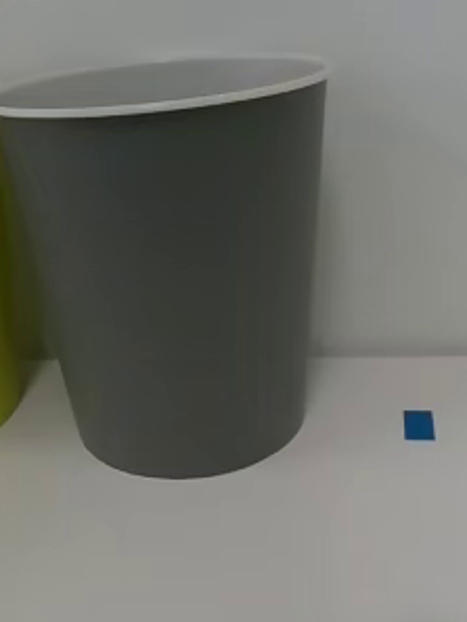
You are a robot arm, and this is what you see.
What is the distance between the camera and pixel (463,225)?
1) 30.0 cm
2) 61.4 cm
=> 2) 61.4 cm
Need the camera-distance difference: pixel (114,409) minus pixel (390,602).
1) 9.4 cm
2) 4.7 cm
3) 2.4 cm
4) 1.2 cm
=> 1) 9.4 cm
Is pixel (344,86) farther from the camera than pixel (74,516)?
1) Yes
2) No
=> 1) Yes
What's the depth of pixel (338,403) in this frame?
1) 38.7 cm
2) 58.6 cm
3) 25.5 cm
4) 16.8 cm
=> 2) 58.6 cm
